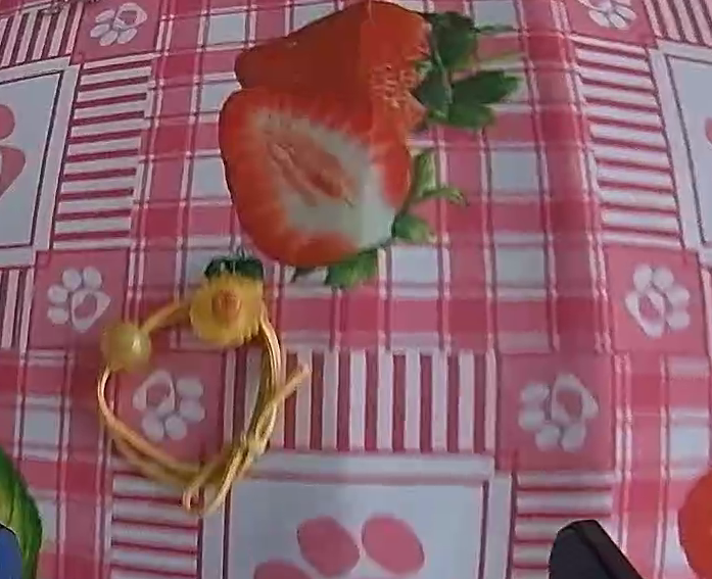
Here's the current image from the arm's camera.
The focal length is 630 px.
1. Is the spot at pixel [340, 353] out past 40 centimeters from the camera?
no
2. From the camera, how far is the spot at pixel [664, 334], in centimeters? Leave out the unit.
14.9
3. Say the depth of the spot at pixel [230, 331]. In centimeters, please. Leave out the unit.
14.7
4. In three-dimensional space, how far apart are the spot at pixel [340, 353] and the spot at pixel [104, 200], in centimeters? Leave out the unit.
8.1
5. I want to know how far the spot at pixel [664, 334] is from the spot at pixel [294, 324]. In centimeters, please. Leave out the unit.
9.6
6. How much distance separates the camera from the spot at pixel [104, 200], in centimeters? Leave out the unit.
16.8
